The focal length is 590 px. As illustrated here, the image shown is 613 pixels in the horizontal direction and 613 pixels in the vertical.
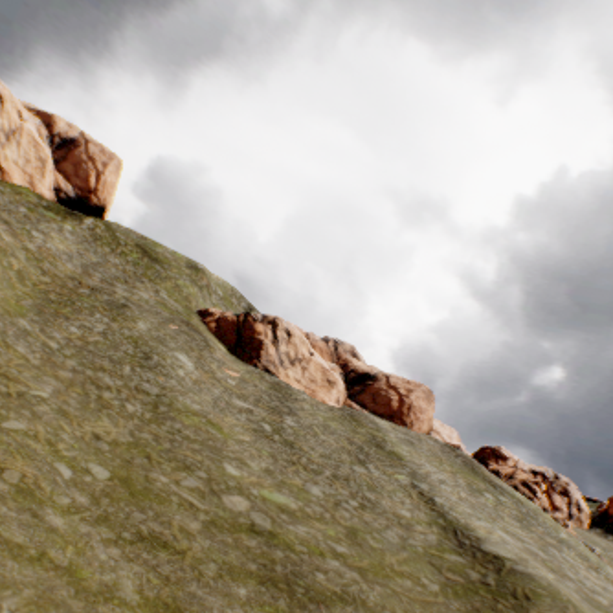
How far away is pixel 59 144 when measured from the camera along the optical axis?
73.7 meters

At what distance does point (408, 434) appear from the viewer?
5050 cm

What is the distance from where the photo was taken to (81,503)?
60.1 feet

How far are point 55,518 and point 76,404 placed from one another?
9558mm

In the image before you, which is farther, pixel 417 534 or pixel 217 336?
pixel 217 336

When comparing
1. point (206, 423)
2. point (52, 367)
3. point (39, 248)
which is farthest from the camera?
point (39, 248)

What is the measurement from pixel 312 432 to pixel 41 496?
23.2 metres

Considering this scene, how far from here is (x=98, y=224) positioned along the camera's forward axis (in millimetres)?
66416

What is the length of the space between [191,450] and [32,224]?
122ft

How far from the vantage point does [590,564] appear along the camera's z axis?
1418 inches

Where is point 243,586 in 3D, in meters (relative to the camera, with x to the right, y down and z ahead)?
(-2.01, 8.89, 17.36)

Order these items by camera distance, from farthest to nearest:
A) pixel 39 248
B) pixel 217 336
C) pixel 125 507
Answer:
pixel 217 336 → pixel 39 248 → pixel 125 507

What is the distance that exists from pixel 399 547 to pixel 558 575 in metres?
10.3

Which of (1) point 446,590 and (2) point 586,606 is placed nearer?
(1) point 446,590

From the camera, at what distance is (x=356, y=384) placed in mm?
58887

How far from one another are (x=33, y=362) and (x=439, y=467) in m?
28.7

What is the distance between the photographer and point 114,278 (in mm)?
54844

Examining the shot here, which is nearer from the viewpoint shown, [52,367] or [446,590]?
[446,590]

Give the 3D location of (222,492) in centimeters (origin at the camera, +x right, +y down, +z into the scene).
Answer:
(-353, 793, 2369)

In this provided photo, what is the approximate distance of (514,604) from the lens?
71.0 ft

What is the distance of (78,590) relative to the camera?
45.8 ft

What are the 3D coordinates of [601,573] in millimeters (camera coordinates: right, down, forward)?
(18582, 16963, 35249)

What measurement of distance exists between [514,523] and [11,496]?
99.8 feet
